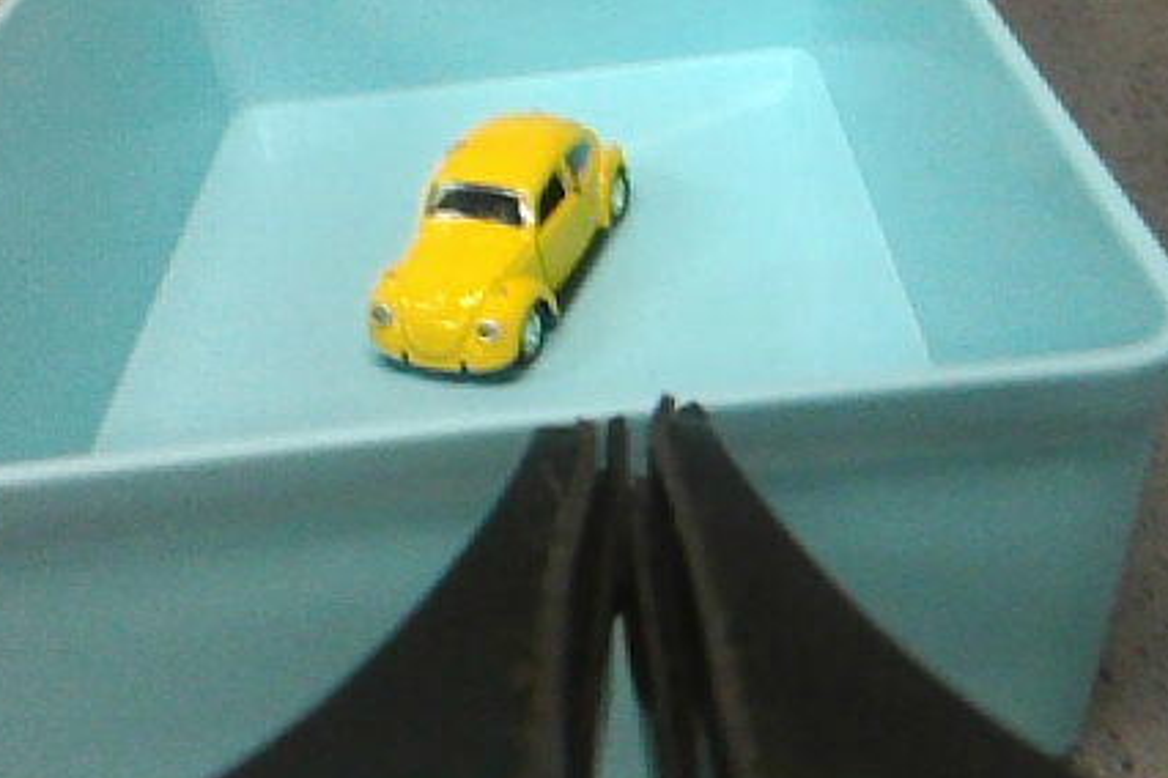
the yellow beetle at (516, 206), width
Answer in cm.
4.5

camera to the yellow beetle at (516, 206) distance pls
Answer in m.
0.363

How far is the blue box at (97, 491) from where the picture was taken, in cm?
19.5

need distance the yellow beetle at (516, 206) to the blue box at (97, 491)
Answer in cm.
17.9

